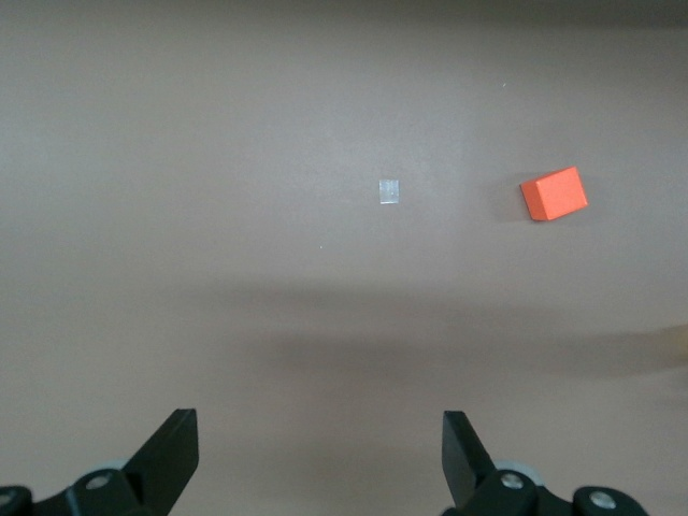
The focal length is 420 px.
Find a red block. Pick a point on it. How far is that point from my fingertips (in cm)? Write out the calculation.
Where the fingertips would meet: at (321, 420), depth: about 16.4 cm
Red block: at (555, 194), depth: about 48.5 cm
Ahead = object depth - fingertip depth = 48.5 - 16.4 = 32.1 cm
Right of the fingertips: about 25.4 cm
Down from the fingertips: about -14.3 cm
Distance = sqrt(ahead^2 + right^2 + down^2) = sqrt(32.1^2 + 25.4^2 + (-14.3)^2) = 43.4 cm
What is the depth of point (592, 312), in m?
0.541
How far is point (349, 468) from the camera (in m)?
0.574
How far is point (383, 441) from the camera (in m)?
0.568
